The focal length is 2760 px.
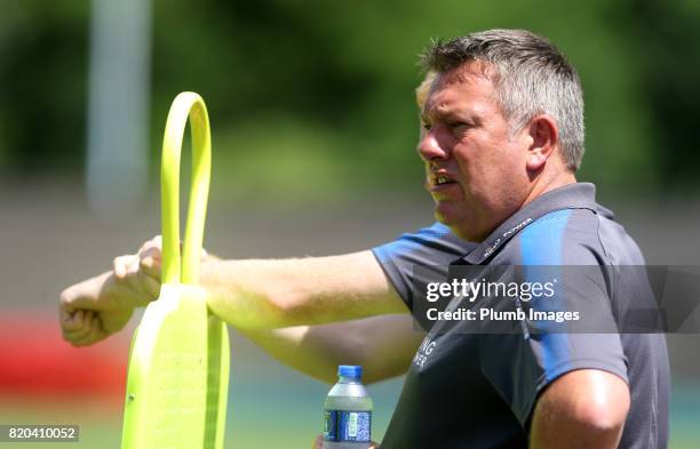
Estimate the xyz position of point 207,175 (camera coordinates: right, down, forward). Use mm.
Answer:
(-377, -130, 7297)

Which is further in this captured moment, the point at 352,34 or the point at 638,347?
the point at 352,34

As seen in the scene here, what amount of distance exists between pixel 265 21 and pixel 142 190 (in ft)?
47.2

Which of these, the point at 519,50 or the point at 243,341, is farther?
the point at 243,341

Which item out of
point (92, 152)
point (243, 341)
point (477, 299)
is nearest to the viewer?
point (477, 299)

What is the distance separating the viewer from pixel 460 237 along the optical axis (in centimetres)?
729

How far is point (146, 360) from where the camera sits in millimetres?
6090

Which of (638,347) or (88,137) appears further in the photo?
(88,137)

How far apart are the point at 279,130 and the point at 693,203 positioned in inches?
838

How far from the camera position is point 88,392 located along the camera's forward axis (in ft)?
97.2

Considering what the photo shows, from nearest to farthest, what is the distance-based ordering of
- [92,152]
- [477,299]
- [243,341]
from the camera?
[477,299]
[243,341]
[92,152]

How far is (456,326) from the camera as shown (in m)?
6.68

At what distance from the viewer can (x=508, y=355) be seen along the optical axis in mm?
6238

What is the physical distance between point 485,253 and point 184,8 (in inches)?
2306

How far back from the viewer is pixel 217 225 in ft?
129

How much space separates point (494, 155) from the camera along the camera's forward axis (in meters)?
7.01

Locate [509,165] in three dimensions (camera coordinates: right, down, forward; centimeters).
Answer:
(41, -15, 700)

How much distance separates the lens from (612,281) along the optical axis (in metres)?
6.35

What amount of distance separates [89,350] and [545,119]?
23.9 meters

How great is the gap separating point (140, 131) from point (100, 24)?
3.37 m

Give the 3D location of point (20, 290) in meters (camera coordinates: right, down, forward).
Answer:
(-4.65, 0.94, 38.87)

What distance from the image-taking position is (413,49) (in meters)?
60.9

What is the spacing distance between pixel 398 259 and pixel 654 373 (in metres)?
1.73
